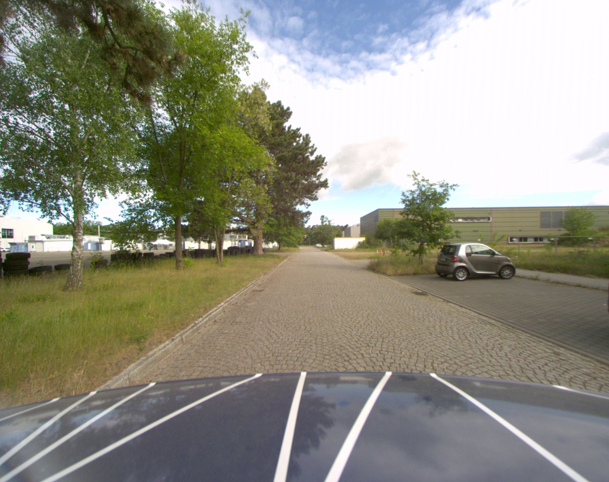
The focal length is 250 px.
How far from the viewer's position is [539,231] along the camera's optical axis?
6476 centimetres

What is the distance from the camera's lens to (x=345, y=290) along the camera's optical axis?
9.08 metres

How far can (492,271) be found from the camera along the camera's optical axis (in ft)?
33.5

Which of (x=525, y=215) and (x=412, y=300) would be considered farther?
(x=525, y=215)

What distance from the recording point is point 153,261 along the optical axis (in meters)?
14.3

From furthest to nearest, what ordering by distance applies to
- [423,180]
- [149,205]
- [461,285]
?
1. [423,180]
2. [149,205]
3. [461,285]

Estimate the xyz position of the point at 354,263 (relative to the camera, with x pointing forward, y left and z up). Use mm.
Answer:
(21229, -4199, -1903)

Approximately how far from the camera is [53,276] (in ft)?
34.6

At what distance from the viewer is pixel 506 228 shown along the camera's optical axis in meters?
64.9

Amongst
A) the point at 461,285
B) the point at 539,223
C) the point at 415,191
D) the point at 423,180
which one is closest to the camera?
the point at 461,285

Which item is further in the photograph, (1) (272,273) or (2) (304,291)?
(1) (272,273)

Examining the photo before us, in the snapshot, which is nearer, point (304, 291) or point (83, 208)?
point (83, 208)

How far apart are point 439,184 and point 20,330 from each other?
51.5 ft

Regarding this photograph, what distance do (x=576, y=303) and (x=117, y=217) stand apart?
18.6 metres

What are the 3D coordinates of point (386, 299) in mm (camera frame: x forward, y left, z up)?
(7781, -2550, -1806)

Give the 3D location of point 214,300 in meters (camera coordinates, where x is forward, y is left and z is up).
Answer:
(6.90, 2.48, -1.64)

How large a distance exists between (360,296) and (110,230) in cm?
1302

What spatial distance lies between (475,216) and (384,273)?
65.5 meters

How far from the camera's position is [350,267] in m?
17.4

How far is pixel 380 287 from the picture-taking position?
32.6 ft

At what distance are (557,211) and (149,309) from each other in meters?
90.9

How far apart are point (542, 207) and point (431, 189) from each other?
73625 millimetres

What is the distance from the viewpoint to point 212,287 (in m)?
8.18
